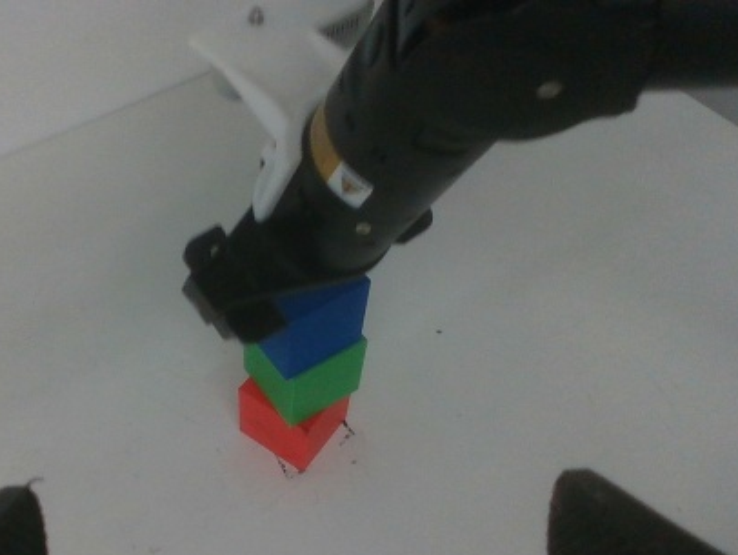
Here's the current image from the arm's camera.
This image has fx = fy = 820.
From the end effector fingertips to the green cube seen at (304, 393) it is thirty-four centimetres.
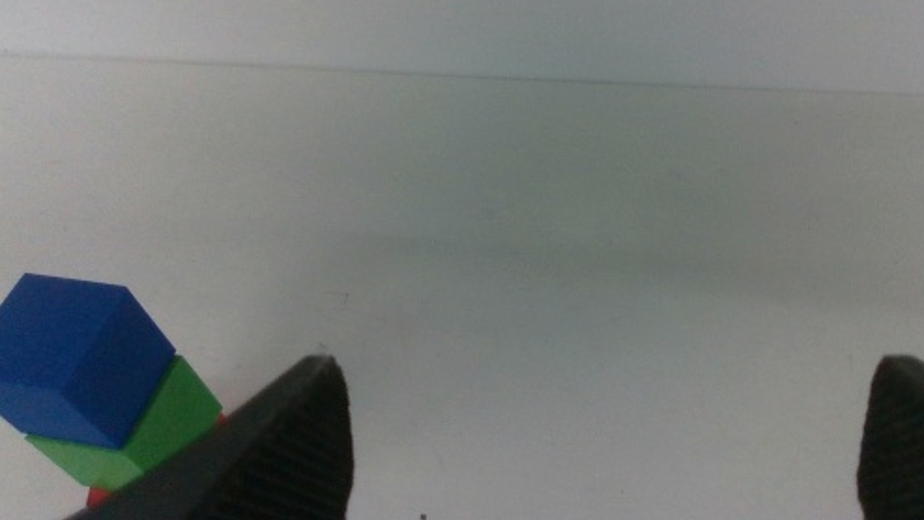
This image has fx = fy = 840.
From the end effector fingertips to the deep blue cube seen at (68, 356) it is thirty centimetres.
